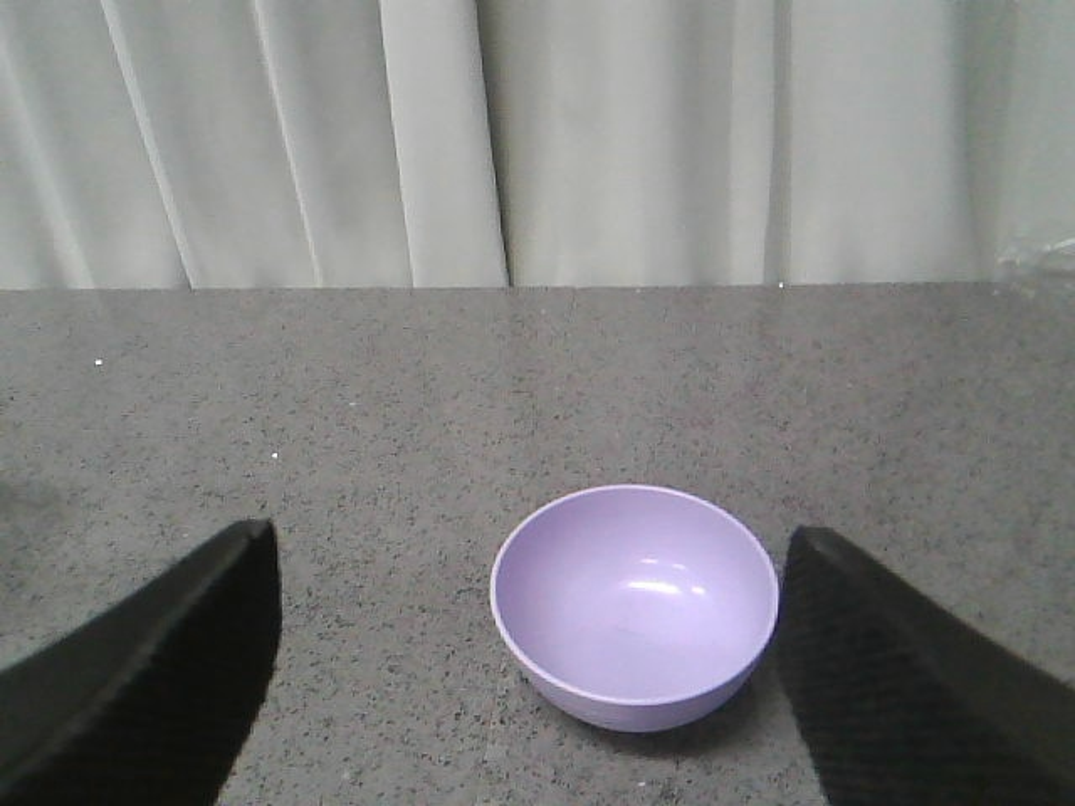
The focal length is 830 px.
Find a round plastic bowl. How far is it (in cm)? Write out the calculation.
Location: (637, 605)
Edge pixels: (563, 497), (715, 709)
Size in pixels = √((715 − 563)² + (709 − 497)²) = 261 px
Real size ≈ 13.2 cm
Distance from the camera = focal length × real size / size in pixels = 830 × 13.2 / 261 = 42.0 cm
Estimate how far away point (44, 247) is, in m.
0.86
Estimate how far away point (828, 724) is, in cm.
10.6
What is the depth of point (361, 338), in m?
0.74
